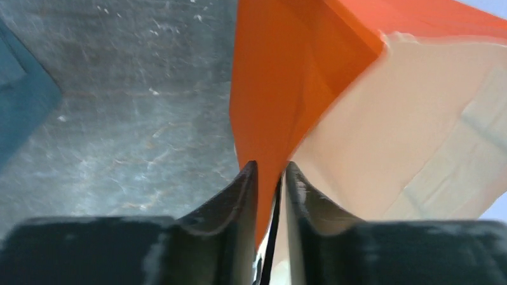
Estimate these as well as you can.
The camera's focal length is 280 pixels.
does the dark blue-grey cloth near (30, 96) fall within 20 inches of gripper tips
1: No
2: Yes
2
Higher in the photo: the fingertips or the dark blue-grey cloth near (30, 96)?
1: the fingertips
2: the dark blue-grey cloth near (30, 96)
2
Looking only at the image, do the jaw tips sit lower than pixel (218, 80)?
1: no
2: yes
2
